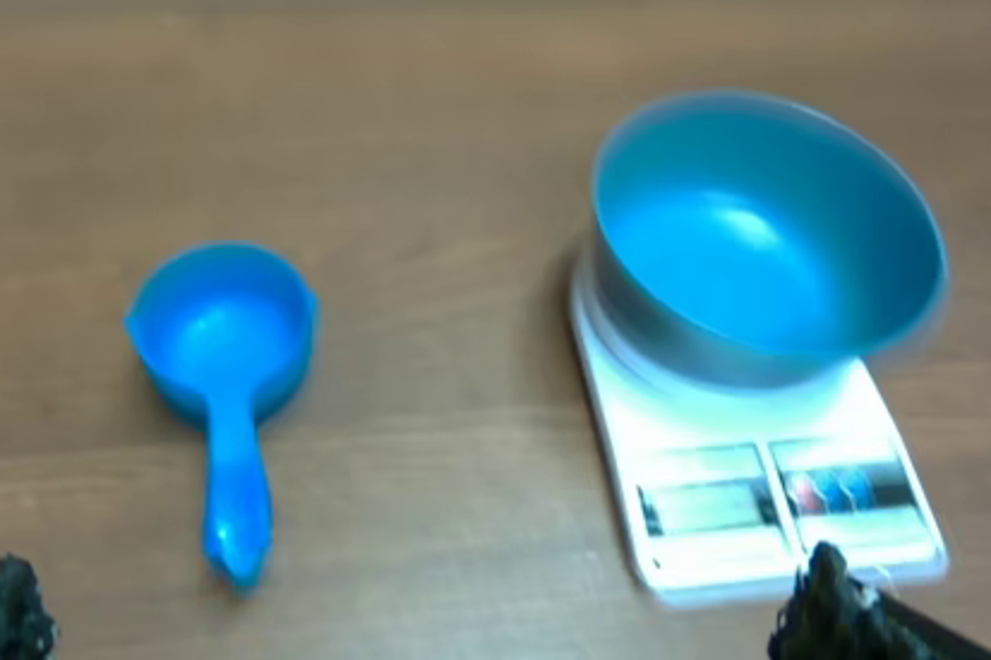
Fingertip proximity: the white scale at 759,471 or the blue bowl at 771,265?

the white scale

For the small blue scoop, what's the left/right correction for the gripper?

left 115mm

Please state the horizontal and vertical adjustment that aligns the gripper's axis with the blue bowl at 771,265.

right 191mm and down 88mm

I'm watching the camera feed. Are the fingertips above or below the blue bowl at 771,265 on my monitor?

below

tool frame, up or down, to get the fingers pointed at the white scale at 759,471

down

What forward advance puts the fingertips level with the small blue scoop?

318mm

